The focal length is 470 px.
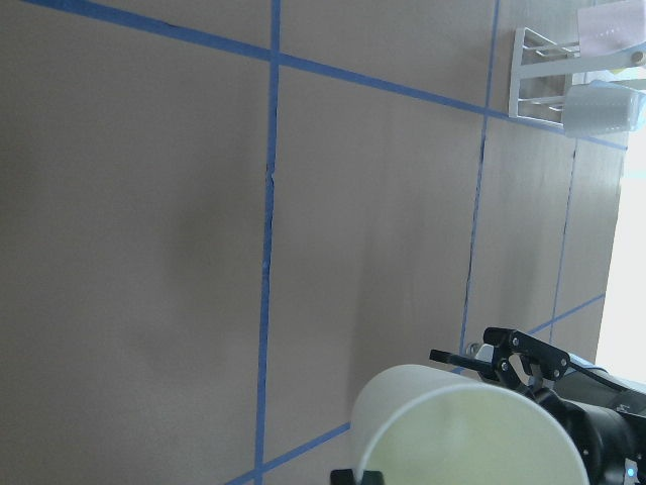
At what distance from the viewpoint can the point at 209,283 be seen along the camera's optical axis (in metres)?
0.394

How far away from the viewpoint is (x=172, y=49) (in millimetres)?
344

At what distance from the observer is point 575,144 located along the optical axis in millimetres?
963

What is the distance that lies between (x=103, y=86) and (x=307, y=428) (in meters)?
0.384

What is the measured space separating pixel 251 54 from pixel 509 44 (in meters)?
0.478

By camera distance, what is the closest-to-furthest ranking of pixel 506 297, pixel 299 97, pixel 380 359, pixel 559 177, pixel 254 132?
pixel 254 132
pixel 299 97
pixel 380 359
pixel 506 297
pixel 559 177

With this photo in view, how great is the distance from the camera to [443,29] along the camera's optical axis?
57.7cm

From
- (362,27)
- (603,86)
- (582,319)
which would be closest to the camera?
(362,27)

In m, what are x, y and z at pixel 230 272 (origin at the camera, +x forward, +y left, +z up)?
(0.408, 0.081, -0.023)

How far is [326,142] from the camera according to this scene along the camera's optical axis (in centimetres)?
46.6

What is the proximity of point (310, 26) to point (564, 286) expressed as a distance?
87.0 centimetres

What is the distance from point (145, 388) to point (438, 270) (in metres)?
0.420

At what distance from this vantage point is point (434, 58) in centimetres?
57.2

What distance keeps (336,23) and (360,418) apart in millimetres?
379

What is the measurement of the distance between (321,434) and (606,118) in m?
0.616

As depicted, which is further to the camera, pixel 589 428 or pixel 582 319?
pixel 582 319

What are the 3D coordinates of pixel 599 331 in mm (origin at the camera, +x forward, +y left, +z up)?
(1305, -767, -241)

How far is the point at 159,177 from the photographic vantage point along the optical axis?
0.351m

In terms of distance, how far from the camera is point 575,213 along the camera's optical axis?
1024 millimetres

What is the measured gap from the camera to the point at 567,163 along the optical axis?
3.101 ft

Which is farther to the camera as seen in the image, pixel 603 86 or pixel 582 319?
pixel 582 319

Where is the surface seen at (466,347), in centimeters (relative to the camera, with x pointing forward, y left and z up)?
(74.7, -22.8, -16.2)

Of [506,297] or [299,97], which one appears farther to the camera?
[506,297]
